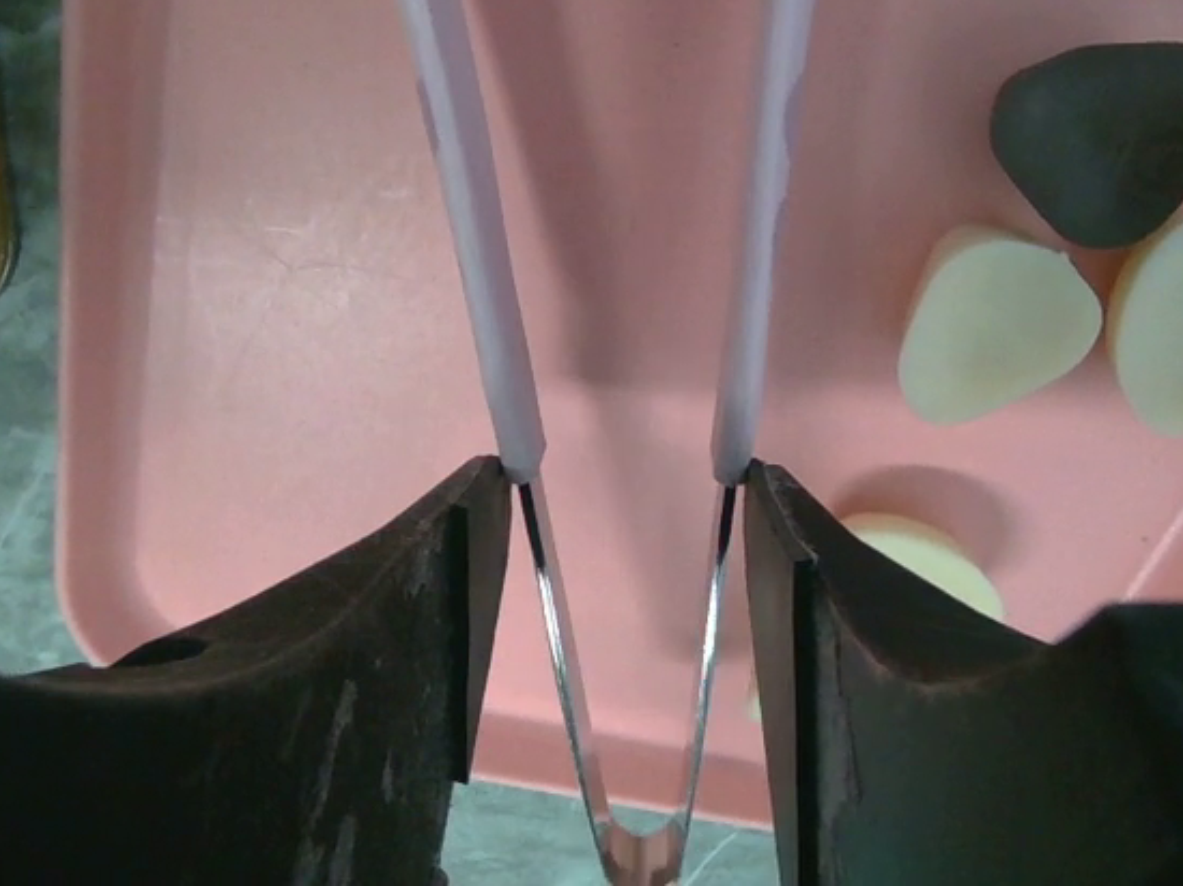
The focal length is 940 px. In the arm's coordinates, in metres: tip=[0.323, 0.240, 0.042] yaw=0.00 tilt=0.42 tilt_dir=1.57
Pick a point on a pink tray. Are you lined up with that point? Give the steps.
Pink tray: pixel (269, 370)
Where the gripper would land: (634, 397)
Error right in the picture ≈ -0.066 m
Error up in the picture ≈ 0.007 m
Picture right, in the arm's axes = (cos(yaw), sin(yaw)) = (cos(0.00), sin(0.00)) = (1.000, 0.000)
Picture up, in the arm's axes = (-sin(yaw), cos(yaw)) = (0.000, 1.000)
Move = error right × picture right + error up × picture up = -0.066 × (1.000, 0.000) + 0.007 × (0.000, 1.000) = (-0.066, 0.007) m
Target = tip + move = (0.323, 0.240) + (-0.066, 0.007) = (0.257, 0.247) m
Distance to move = √((-0.066)² + 0.007²) = 0.066 m
Lined up (within 0.02 m)? 0.066 ≥ 0.02, so no
